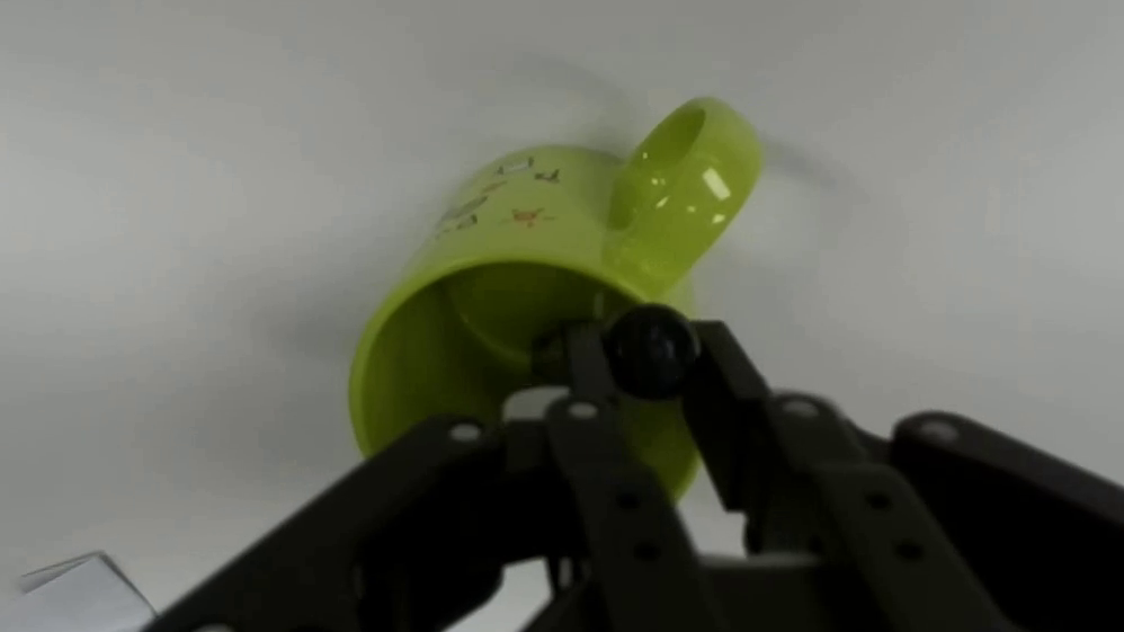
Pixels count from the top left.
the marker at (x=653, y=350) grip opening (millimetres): 17
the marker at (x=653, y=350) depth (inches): 6
